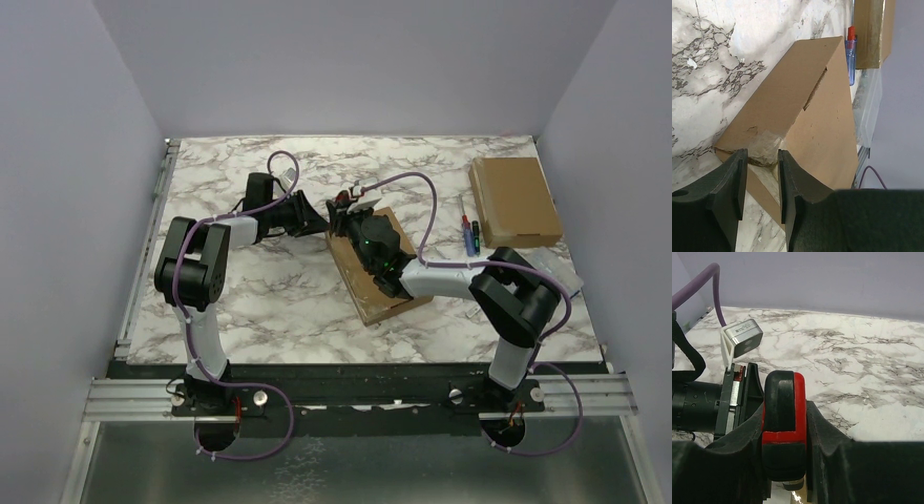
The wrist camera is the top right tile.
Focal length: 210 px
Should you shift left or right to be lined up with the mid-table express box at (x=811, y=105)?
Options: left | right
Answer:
right
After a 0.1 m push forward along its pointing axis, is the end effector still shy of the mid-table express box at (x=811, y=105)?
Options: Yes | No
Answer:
No
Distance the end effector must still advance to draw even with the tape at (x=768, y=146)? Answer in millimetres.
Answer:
8 mm.
